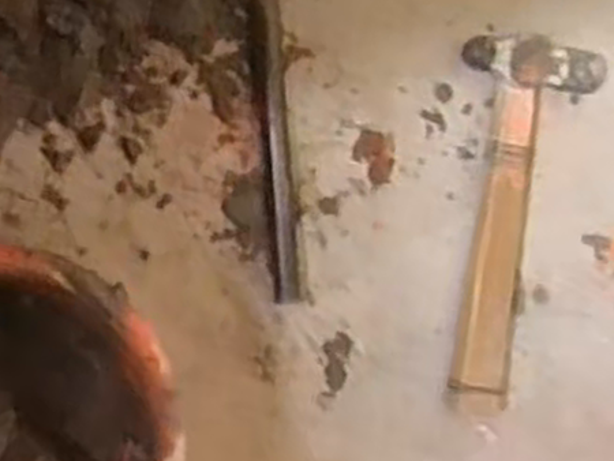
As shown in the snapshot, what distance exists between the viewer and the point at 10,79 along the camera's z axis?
2.369 feet

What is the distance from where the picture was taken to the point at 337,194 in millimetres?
813

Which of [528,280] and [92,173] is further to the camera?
[528,280]

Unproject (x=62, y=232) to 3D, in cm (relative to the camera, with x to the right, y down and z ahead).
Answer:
(-17.7, 0.2, 75.8)

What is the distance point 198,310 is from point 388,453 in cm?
19.3

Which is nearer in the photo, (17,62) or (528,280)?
(17,62)

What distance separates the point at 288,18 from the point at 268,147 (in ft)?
0.326

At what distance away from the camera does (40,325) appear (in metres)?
0.700

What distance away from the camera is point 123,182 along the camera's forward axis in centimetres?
76.8

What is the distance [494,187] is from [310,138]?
5.63 inches

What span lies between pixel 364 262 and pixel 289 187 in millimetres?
91

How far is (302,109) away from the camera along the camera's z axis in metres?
0.797

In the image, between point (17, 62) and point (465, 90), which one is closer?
point (17, 62)

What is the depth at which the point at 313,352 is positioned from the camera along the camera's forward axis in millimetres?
823

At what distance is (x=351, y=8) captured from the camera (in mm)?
801

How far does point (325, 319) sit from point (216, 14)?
24.6cm

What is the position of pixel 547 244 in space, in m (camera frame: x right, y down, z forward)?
(0.191, 0.011, 0.877)

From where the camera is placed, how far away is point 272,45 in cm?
76.5

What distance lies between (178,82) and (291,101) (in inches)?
3.40

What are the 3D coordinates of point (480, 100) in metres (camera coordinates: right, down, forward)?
(0.131, -0.099, 0.826)

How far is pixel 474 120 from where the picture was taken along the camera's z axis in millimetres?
828
